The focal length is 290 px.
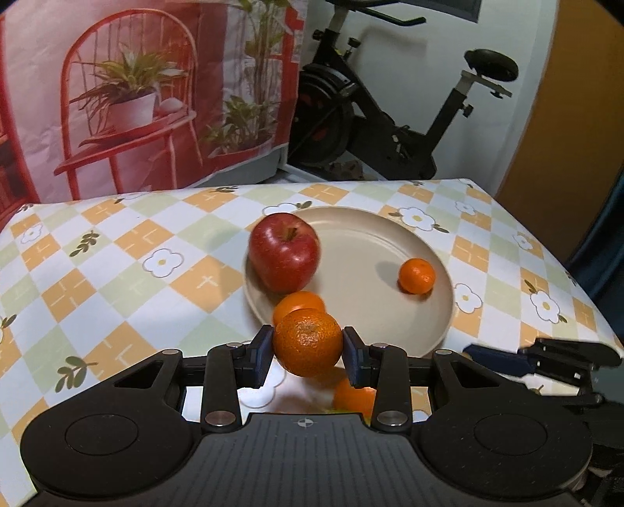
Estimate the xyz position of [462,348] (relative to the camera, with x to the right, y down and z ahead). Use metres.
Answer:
(0.146, 0.079, 0.237)

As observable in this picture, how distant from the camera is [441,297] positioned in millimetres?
257

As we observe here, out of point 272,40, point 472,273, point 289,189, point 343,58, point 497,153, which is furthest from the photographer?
point 497,153

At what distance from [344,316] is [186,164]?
2.679 ft

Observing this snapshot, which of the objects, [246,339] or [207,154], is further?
[207,154]

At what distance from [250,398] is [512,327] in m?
0.28

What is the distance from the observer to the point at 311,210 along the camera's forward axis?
12.50 inches

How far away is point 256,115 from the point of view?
3.253ft

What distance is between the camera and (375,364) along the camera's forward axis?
10.6 centimetres

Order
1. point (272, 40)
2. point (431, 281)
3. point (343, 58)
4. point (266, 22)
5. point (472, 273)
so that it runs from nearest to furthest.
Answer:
1. point (431, 281)
2. point (472, 273)
3. point (266, 22)
4. point (272, 40)
5. point (343, 58)

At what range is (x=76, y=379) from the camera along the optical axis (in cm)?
16.9

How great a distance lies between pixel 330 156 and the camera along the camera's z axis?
4.265 feet

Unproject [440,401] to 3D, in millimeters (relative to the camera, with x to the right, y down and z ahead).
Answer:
(39, 40, 72)

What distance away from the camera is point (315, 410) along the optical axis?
0.19 m

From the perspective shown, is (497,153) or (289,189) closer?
(289,189)

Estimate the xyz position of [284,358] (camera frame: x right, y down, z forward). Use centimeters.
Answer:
(-1.1, 4.6, 13.8)

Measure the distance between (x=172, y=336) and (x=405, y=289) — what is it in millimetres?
219

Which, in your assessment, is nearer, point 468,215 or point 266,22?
point 468,215

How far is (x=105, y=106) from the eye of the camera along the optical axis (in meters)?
0.51

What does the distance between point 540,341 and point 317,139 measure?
1.27 m

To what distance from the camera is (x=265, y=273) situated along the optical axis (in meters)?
0.23

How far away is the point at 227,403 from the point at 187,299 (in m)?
0.20

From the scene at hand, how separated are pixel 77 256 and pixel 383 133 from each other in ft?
3.73
